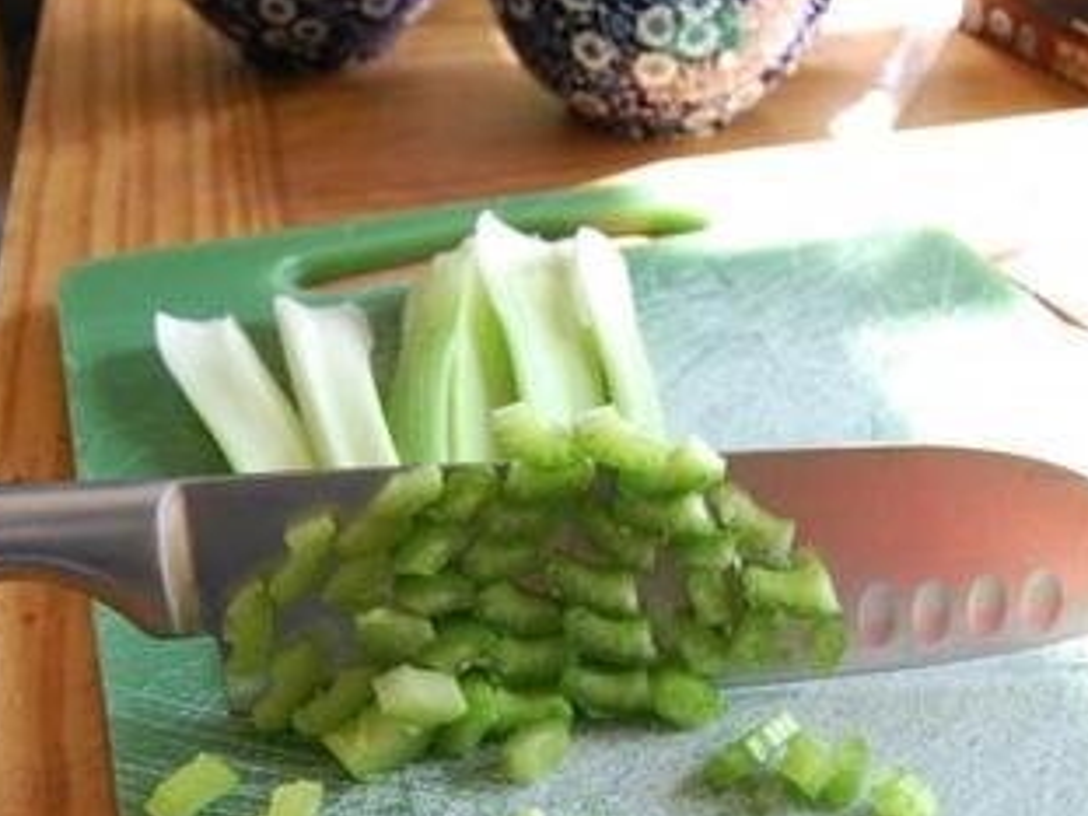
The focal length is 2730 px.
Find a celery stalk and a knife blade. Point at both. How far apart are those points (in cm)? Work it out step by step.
Celery stalk: at (613, 327), depth ≈ 53.8 cm
Knife blade: at (865, 530), depth ≈ 46.9 cm
Offset in the image plane ≈ 5.6 cm
Depth offset = 53.8 - 46.9 = 6.9 cm
Total distance = sqrt(offset in the image plane^2 + depth offset^2) = sqrt(5.6^2 + 6.9^2) = 8.9 cm
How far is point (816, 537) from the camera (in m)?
0.47
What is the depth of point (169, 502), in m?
0.46
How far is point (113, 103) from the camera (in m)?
0.68
